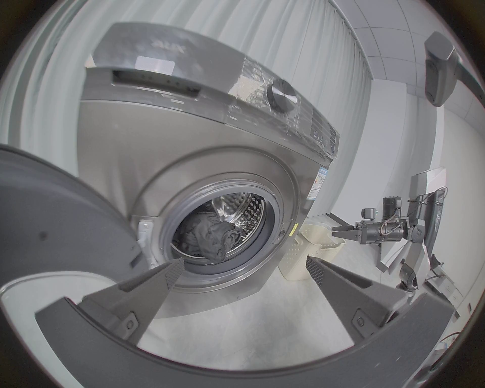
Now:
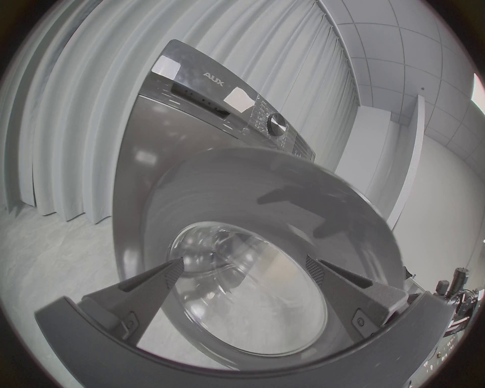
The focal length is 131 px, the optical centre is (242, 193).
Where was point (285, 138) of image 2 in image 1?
[298, 115]
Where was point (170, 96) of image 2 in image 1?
[112, 89]
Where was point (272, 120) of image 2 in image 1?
[274, 89]
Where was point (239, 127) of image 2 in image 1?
[223, 106]
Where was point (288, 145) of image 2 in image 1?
[304, 125]
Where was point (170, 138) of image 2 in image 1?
[125, 144]
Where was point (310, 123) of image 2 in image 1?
[324, 100]
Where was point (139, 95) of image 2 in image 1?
[80, 102]
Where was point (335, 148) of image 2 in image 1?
[354, 126]
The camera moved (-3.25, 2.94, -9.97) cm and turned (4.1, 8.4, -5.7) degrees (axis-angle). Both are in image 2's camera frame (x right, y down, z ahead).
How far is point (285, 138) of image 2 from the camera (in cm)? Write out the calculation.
Same point in image 1: (298, 115)
Lens distortion: too large to triangulate
Estimated depth ≈ 35.1 cm
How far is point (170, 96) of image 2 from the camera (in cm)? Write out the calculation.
Same point in image 1: (112, 89)
Lens distortion: too large to triangulate
Estimated depth ≈ 17.3 cm
